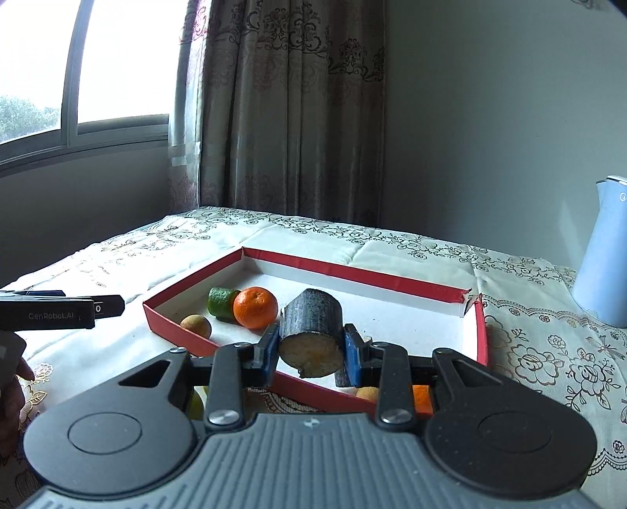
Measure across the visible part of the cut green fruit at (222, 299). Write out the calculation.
Actual span ≈ 3.2 cm
Opposite edges: (219, 318), (225, 288)
Apparent span = √((225 − 219)² + (318 − 288)²) = 31 px
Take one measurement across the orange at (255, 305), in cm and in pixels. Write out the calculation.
Actual span ≈ 4.2 cm
Opposite edges: (255, 286), (255, 329)
Apparent span = 329 − 286 = 43 px
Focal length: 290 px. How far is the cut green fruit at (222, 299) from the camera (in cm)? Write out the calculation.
Depth = focal length × actual span / apparent span = 290 × 3.2 / 31 = 29.9 cm
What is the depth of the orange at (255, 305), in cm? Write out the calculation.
Depth = focal length × actual span / apparent span = 290 × 4.2 / 43 = 28.3 cm
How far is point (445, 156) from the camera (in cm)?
101.3
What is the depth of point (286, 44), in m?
0.764
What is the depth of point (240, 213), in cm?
70.8
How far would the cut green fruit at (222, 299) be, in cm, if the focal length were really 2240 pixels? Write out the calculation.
Depth = focal length × actual span / apparent span = 2240 × 3.2 / 31 = 231.2 cm
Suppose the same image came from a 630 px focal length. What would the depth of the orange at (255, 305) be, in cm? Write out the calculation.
Depth = focal length × actual span / apparent span = 630 × 4.2 / 43 = 61.5 cm
